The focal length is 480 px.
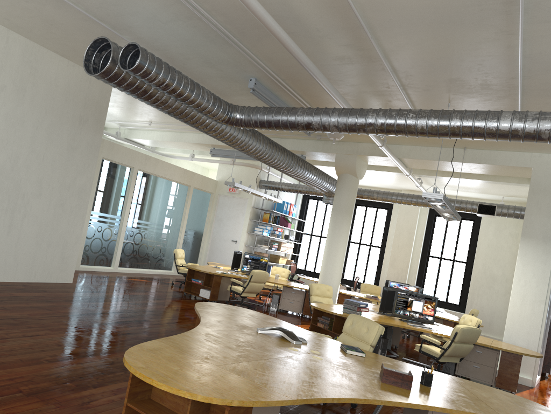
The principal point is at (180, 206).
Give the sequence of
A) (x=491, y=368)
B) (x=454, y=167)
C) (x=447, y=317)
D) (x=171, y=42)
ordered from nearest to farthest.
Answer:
(x=171, y=42) → (x=491, y=368) → (x=454, y=167) → (x=447, y=317)

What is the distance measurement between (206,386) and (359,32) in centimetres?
481

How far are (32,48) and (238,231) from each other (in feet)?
32.5

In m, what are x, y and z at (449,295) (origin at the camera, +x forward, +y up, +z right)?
(22.40, -4.16, 12.65)

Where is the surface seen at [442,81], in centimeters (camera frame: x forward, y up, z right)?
(686, 180, 377)

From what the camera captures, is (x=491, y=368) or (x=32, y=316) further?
(x=491, y=368)

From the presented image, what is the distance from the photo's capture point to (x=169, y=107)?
7134 millimetres

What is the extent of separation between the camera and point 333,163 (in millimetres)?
14403

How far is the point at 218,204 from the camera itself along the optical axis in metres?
17.2

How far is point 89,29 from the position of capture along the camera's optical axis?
24.9 ft

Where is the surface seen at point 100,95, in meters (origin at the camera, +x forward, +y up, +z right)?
(10.22, 2.38, -1.70)

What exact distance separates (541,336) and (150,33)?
8970 millimetres

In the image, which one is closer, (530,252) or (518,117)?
(518,117)

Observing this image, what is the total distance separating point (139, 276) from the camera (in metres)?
13.8

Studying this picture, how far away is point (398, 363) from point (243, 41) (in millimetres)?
4619

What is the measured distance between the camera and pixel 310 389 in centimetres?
335

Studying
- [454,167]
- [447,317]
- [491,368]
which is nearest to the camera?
[491,368]

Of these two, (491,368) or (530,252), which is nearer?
(491,368)

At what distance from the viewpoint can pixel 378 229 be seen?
23.7 meters

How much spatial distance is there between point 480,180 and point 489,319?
5.54 metres

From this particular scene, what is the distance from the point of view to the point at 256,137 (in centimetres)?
920

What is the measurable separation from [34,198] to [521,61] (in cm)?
788

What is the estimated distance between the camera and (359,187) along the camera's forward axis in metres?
18.0
